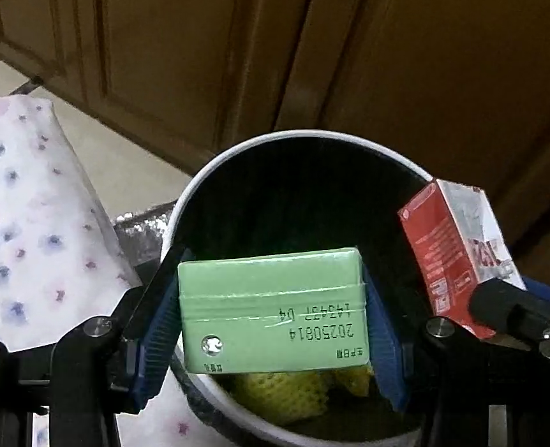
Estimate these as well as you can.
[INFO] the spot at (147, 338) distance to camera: 82 millimeters
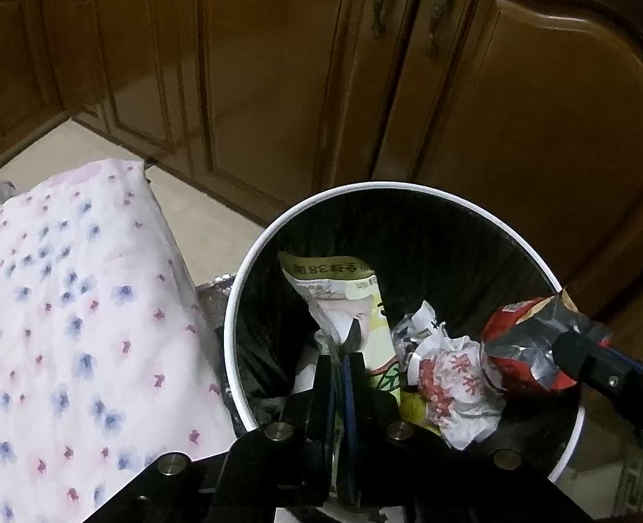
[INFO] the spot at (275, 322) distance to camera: 201 millimeters
